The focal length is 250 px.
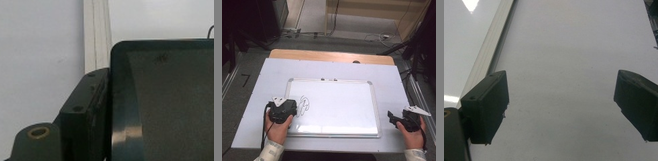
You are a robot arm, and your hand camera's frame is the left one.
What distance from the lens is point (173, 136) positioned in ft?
0.254

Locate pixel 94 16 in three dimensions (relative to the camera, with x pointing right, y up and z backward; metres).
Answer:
(-0.007, 0.042, -0.171)

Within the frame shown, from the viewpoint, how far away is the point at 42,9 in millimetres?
193

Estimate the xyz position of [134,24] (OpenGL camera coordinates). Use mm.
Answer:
(19, 39, -174)

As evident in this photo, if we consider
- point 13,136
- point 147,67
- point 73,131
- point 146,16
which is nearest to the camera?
point 73,131

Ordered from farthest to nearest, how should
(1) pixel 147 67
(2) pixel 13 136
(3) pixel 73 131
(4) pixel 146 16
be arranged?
(4) pixel 146 16, (2) pixel 13 136, (1) pixel 147 67, (3) pixel 73 131

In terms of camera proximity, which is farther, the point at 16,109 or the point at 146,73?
the point at 16,109

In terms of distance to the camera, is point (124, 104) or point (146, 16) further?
point (146, 16)

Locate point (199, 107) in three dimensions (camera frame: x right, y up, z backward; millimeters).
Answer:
(31, -9, -81)

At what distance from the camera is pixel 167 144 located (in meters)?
0.076

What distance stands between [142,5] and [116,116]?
0.396 feet

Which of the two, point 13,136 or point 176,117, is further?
point 13,136

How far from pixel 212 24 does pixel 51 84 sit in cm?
11.6

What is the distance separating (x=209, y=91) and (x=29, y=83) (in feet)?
0.369

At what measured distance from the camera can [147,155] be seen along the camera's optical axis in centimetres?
7.6

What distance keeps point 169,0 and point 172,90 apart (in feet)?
0.390

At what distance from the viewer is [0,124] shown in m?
0.149

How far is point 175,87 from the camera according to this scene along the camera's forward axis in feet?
0.283

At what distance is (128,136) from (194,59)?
38mm

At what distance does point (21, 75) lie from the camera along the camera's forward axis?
0.541ft

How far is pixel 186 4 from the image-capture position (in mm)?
182

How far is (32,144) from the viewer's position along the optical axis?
6.7 cm

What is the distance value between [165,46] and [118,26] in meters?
0.082
